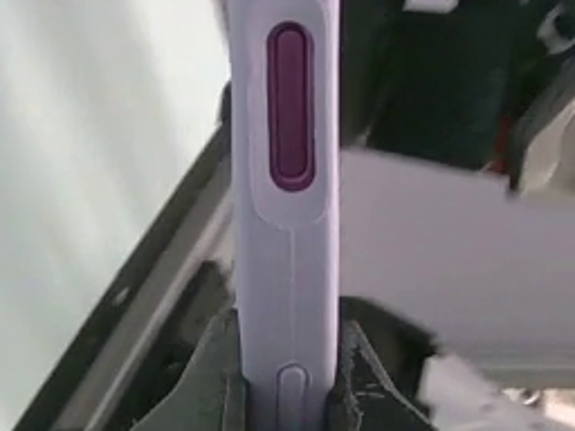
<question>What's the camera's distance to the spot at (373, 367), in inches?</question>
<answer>4.6 inches.</answer>
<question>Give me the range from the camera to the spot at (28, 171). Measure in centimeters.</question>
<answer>41.3 centimeters.</answer>
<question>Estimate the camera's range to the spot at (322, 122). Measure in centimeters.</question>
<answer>10.1 centimeters.</answer>
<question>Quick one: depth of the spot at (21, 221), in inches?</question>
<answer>15.9 inches.</answer>
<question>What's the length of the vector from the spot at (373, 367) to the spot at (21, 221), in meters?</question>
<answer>0.319 meters.</answer>
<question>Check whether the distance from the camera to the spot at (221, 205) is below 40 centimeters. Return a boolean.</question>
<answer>False</answer>
